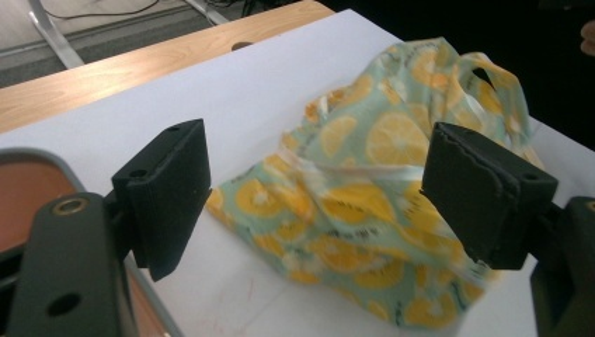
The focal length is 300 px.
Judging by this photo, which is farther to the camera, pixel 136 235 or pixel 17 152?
pixel 17 152

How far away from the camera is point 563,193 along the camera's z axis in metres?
0.398

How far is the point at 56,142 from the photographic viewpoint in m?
0.306

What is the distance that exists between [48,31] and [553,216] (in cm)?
181.0

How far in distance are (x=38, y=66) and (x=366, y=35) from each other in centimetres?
136.0

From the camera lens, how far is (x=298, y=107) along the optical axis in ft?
1.319

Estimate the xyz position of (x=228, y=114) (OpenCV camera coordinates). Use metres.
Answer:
(-0.084, -0.066, 0.375)

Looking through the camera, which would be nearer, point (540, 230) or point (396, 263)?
point (540, 230)

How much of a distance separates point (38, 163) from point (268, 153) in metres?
0.202

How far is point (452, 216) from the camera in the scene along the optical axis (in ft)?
0.305

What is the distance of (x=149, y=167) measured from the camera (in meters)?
0.075

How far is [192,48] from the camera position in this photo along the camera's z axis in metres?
0.468

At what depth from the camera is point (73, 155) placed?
300 mm

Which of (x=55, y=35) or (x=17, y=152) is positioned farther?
(x=55, y=35)

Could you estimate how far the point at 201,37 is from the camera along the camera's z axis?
0.493 m

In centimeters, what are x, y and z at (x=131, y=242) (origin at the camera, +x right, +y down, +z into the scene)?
(-4.0, 1.8, 7.4)

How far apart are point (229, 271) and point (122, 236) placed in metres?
0.200

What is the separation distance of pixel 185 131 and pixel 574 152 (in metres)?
0.579

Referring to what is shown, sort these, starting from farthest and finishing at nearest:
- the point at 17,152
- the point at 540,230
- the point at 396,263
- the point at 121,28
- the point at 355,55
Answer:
the point at 121,28, the point at 355,55, the point at 396,263, the point at 17,152, the point at 540,230

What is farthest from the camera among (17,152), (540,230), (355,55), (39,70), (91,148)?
(39,70)

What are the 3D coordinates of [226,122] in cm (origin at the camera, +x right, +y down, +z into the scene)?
(-8.3, -5.4, 36.5)

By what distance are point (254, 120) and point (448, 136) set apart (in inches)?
11.84

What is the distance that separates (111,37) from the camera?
1.416 metres
